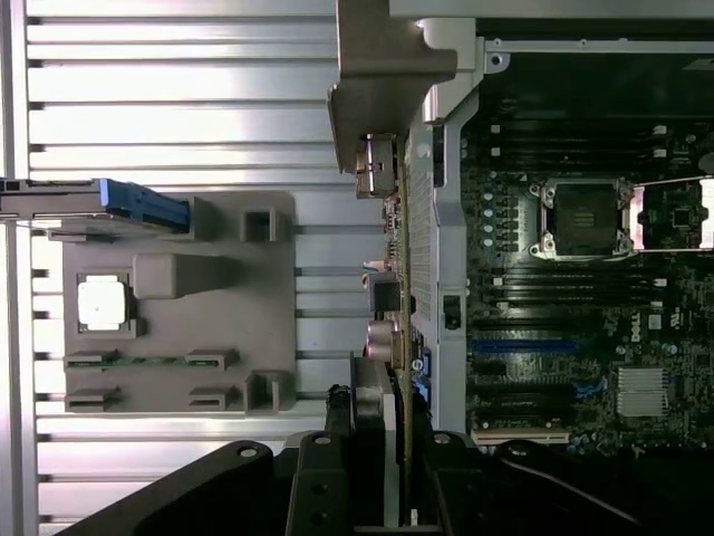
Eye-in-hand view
<question>Which 3D move takes the CPU socket near (584, 222) to the motherboard near (591, 318), stated as camera left/right, up/down and forward/back distances? [centimetres] Count right and up and forward as positive.</question>
<answer>[+0.9, -8.8, +0.3]</answer>
<question>Is the CPU socket too wide for gripper fingers that max out at 20cm?</question>
<answer>No.</answer>
